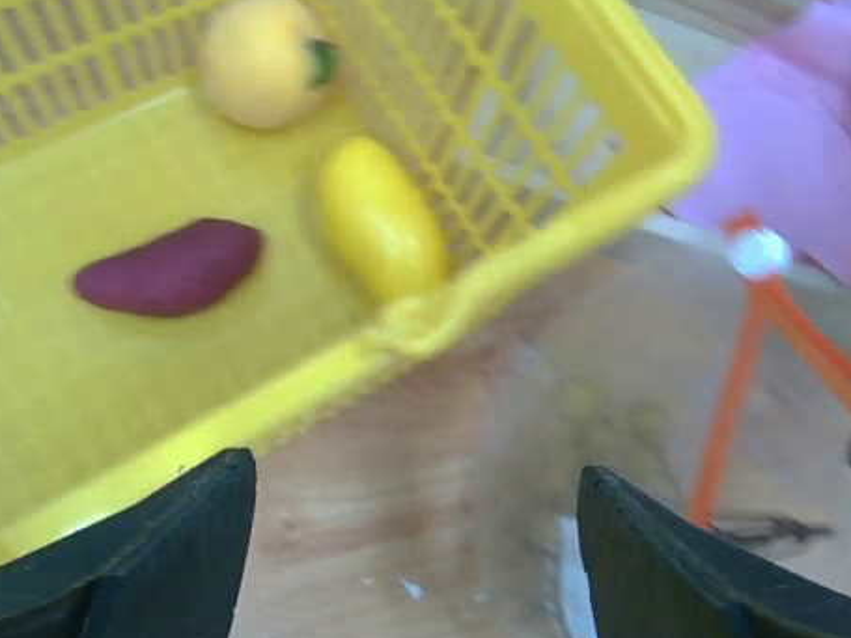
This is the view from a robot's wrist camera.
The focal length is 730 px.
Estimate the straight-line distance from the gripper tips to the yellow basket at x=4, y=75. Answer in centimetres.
roughly 41.2 cm
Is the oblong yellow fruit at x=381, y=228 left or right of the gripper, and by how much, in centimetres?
left 2.6 cm
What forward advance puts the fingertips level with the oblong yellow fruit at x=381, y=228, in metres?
roughly 0.274 m
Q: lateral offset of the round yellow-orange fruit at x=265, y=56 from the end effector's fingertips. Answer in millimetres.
left 98 mm
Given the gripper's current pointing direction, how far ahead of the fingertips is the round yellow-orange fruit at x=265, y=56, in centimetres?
roughly 35.0 cm
